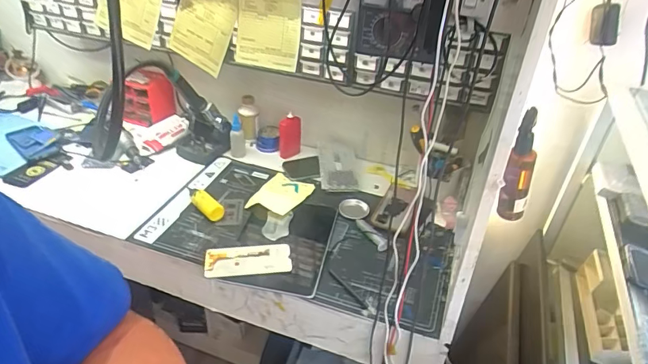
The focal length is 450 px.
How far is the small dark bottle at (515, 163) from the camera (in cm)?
62.3
